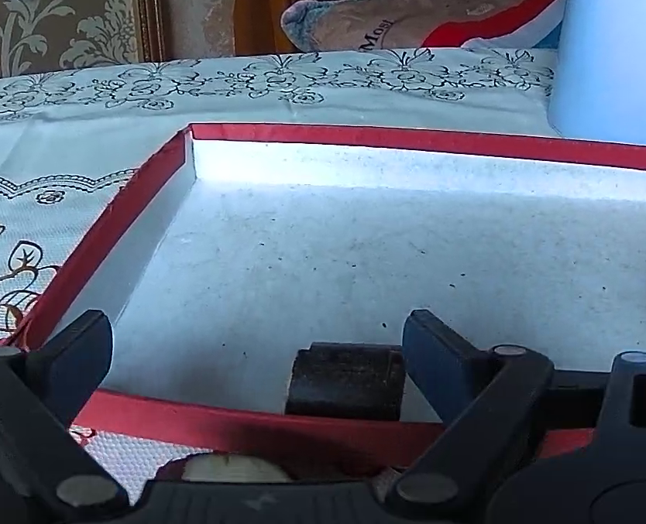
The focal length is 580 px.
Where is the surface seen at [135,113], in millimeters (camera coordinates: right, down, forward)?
(-142, -112, 416)

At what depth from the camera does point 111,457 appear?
17.5 centimetres

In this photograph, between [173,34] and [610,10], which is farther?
[173,34]

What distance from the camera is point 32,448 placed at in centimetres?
6.6

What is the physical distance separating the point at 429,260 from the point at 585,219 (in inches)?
3.96

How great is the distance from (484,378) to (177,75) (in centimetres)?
47.0

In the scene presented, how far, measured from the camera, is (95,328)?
0.408ft

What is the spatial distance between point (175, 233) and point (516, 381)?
221mm

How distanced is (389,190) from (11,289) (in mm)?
202

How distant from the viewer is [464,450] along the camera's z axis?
0.239ft

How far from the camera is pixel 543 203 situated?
30.7 cm

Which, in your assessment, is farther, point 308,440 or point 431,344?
point 308,440

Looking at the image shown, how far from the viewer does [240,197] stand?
0.312 meters

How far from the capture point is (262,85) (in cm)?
48.0

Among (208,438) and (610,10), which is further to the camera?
(610,10)

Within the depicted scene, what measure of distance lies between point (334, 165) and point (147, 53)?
2.613 ft

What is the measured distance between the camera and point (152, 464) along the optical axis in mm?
174

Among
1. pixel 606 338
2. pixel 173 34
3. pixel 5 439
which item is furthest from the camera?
pixel 173 34

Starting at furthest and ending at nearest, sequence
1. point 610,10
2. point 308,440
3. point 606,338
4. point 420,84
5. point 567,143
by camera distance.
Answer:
point 420,84 > point 610,10 > point 567,143 > point 606,338 > point 308,440

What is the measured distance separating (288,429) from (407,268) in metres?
0.125

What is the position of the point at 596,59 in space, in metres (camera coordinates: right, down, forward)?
(0.196, -0.134, 0.358)

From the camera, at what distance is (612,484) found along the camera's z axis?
0.062 m

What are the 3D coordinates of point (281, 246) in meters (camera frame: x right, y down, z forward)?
(-0.020, -0.007, 0.277)
